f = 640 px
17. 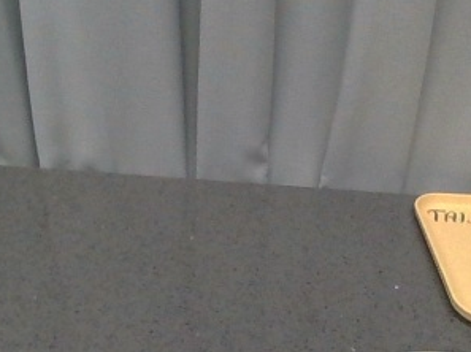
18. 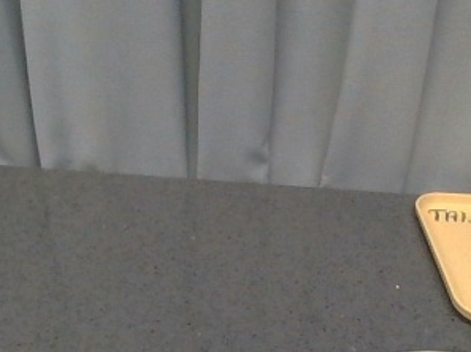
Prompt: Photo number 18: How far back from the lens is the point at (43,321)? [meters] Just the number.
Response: 0.507

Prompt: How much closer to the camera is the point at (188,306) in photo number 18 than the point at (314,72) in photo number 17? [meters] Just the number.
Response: 0.151

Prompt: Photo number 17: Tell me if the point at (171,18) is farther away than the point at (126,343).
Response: Yep.

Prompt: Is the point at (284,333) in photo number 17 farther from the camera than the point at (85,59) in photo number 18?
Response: Nope.

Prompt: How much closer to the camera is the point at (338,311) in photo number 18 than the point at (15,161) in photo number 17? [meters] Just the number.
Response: 0.242

